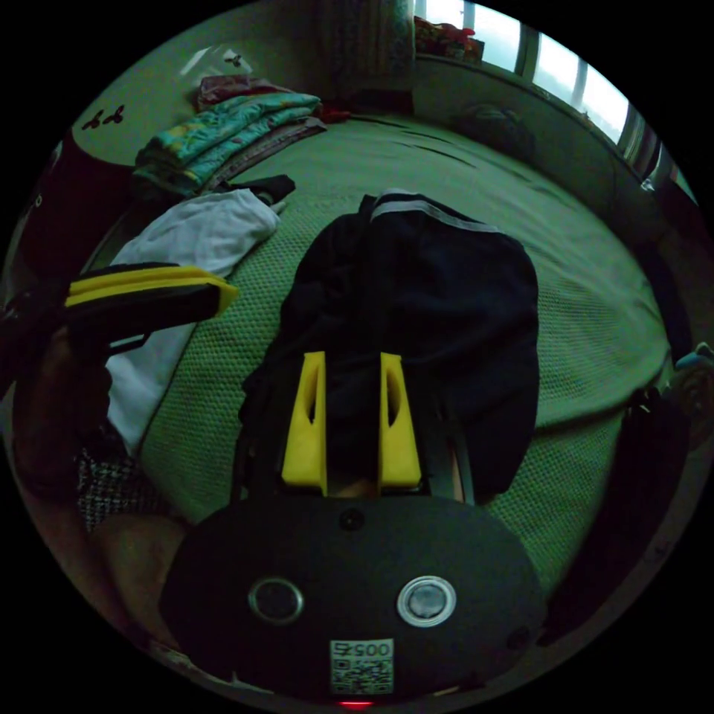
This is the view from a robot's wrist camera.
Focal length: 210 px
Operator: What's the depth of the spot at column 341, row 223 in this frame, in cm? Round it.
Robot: 16 centimetres
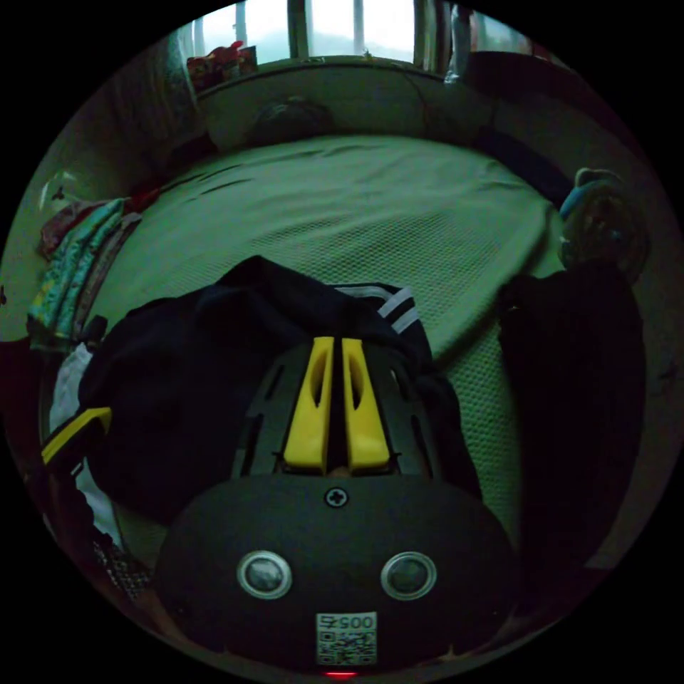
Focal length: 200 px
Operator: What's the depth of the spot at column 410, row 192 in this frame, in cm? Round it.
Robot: 33 centimetres
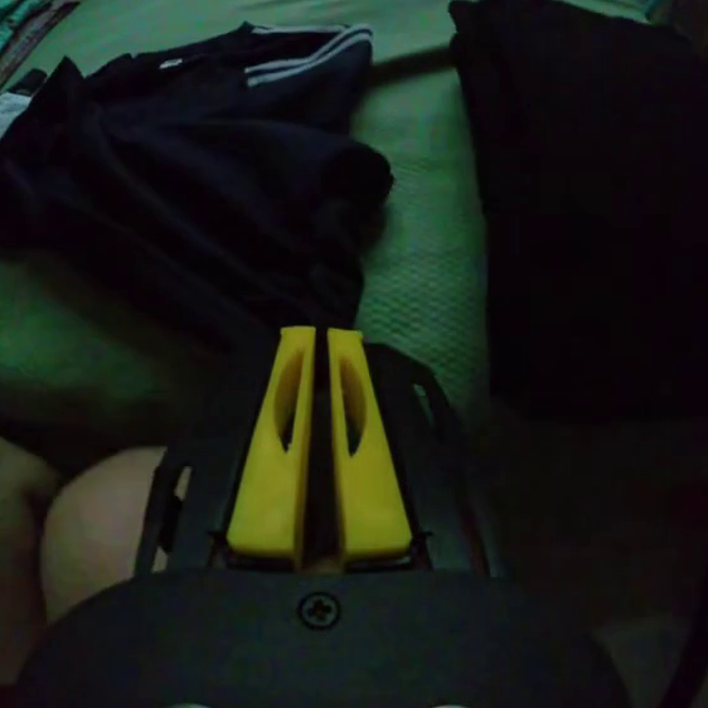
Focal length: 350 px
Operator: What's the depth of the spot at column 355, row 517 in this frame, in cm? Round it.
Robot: 7 centimetres
